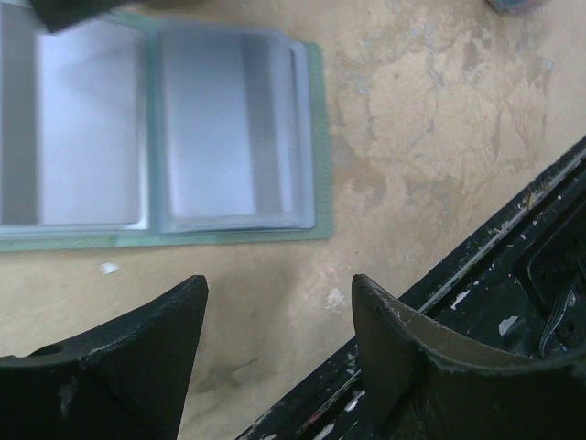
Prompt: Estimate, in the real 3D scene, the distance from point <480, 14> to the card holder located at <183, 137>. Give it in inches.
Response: I get 8.7 inches.

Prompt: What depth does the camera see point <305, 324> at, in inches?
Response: Its depth is about 7.1 inches.

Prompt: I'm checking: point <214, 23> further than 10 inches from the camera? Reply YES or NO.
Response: NO

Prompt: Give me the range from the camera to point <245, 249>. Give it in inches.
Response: Its depth is about 6.8 inches.

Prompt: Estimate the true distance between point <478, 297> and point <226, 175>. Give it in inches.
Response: I get 6.6 inches.

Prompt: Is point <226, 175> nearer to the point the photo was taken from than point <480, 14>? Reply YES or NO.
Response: YES

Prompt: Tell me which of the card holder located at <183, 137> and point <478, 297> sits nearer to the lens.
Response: The card holder located at <183, 137> is closest.

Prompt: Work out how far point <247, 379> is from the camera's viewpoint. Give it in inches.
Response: That's 6.6 inches.

